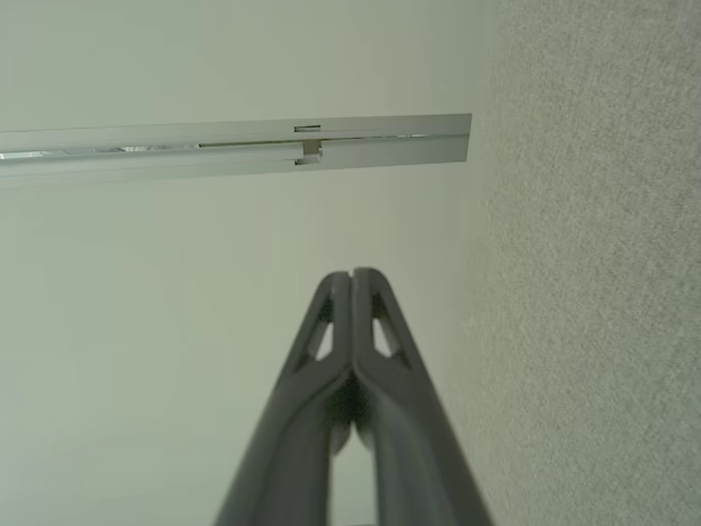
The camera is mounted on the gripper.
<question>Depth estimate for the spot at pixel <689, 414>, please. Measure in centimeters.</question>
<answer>19.0</answer>
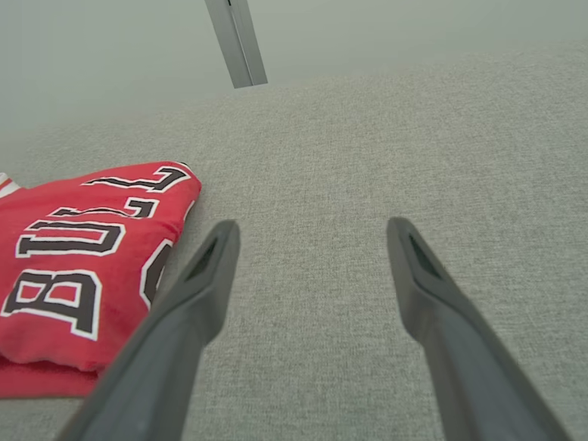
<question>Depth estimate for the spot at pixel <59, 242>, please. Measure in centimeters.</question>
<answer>19.4</answer>
